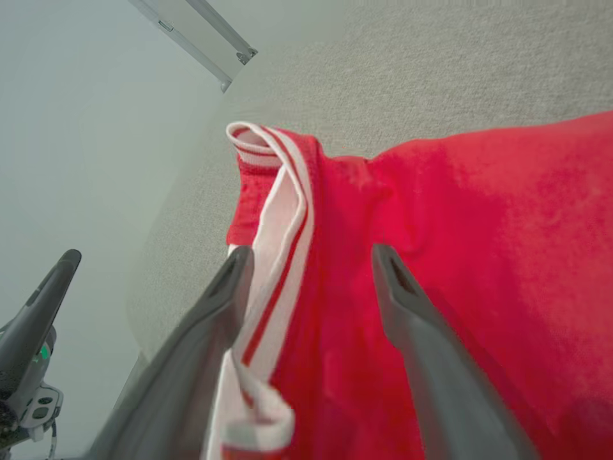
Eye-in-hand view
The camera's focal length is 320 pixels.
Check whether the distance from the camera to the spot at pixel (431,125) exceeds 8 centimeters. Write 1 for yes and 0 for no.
1

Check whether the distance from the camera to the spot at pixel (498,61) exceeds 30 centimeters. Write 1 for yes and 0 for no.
0

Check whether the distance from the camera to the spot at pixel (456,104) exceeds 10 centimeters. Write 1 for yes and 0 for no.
1

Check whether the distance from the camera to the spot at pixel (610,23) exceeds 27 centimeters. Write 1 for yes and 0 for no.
0

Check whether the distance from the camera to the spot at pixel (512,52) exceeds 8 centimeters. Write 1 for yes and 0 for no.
1

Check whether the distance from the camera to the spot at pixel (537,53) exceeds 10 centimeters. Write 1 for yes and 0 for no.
1

